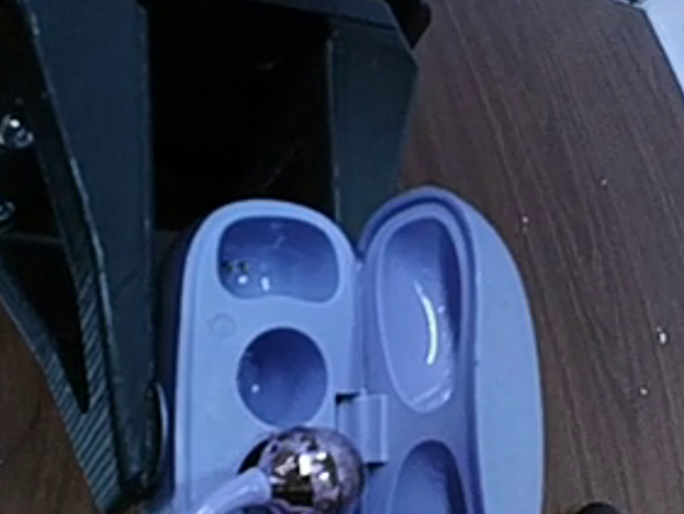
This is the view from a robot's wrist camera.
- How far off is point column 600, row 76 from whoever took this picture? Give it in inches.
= 27.4
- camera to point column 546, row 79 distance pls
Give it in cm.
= 64.6
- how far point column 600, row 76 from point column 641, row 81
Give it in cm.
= 6.8
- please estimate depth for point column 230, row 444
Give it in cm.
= 10.3
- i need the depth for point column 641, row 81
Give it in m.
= 0.735
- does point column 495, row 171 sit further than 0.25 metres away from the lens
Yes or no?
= Yes
